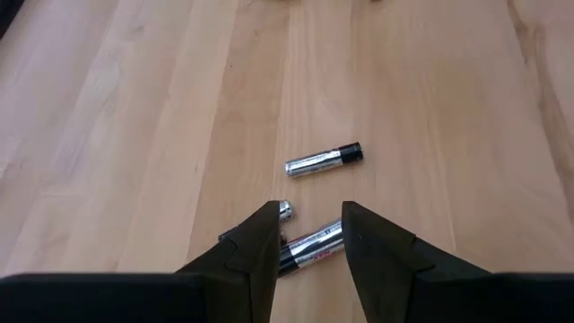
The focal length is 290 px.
the silver battery seen at column 312, row 246 camera distance ... 0.141 meters
viewer distance to pixel column 443, row 178 ... 0.145 meters
camera depth of pixel column 129, row 246 ... 0.177 meters
camera-nearest of pixel column 451, row 99 and pixel column 471, row 242 ... pixel column 471, row 242
